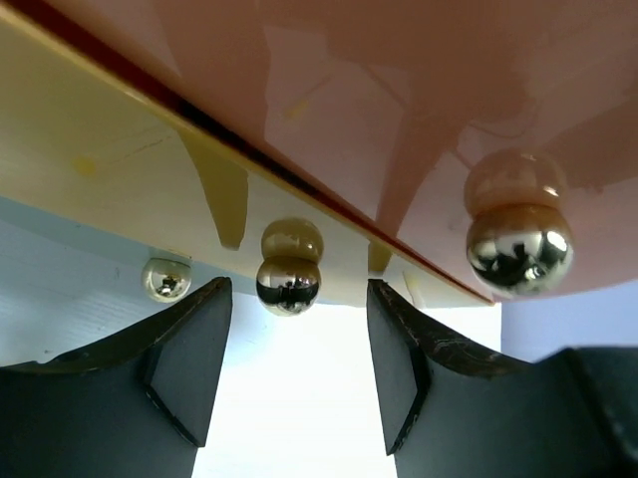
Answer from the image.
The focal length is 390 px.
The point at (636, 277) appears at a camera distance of 12.2 cm.
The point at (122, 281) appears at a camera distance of 22.5 cm.
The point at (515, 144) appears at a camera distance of 6.7 cm.
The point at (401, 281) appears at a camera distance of 15.2 cm.
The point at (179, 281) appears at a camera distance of 18.0 cm.
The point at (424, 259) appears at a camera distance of 12.8 cm.
